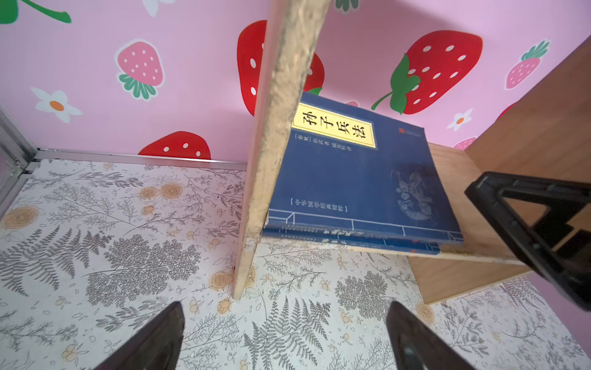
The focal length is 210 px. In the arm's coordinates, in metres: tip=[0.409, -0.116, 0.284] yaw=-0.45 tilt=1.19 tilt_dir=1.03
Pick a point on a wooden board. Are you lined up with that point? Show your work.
Wooden board: pixel (296, 17)
Spot straight below the gripper: (242, 364)
Offset right in the image ≈ -0.015 m (measured in the arm's xy plane; from this camera angle, the point appears right of the landing spot)
Offset up in the image ≈ 0.064 m
Image right, in the arm's axes = (cos(yaw), sin(yaw)) = (cos(-0.45), sin(-0.45)) = (0.900, -0.435)
Image up, in the arm's axes = (-sin(yaw), cos(yaw)) = (0.435, 0.900)
Move = offset right × image right + offset up × image up = -0.015 × (0.900, -0.435) + 0.064 × (0.435, 0.900) = (0.014, 0.064) m
New position = tip + move = (0.409, -0.116) + (0.014, 0.064) = (0.423, -0.052) m
Length of the move = √(0.014² + 0.064²) = 0.066 m
Lined up (within 0.02 m)? 0.066 ≥ 0.02, so no
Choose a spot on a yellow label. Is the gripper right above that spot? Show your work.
Yellow label: pixel (319, 121)
Spot straight below the gripper: (242, 364)
Offset right in the image ≈ 0.034 m
Offset up in the image ≈ 0.159 m
Image right, in the arm's axes = (cos(yaw), sin(yaw)) = (cos(-0.45), sin(-0.45)) = (0.900, -0.435)
Image up, in the arm's axes = (-sin(yaw), cos(yaw)) = (0.435, 0.900)
Move = offset right × image right + offset up × image up = 0.034 × (0.900, -0.435) + 0.159 × (0.435, 0.900) = (0.100, 0.128) m
New position = tip + move = (0.409, -0.116) + (0.100, 0.128) = (0.509, 0.012) m
Length of the move = √(0.100² + 0.128²) = 0.162 m
Lined up (within 0.02 m)? 0.162 ≥ 0.02, so no
